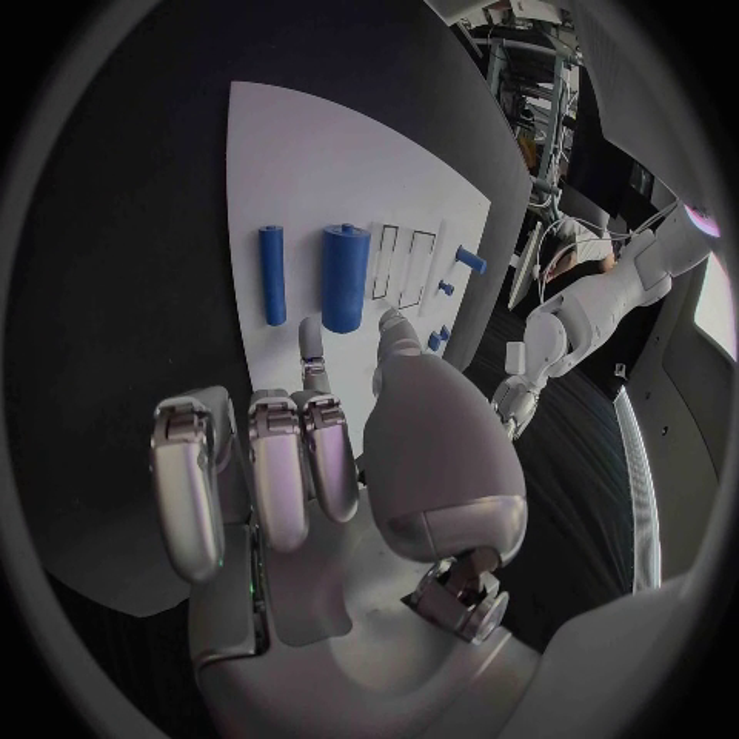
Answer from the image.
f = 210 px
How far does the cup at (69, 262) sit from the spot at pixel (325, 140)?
cup not visible
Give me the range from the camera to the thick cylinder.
130 mm
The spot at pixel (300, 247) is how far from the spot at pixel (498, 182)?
388 mm
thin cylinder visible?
yes
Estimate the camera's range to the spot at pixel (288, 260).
129 mm
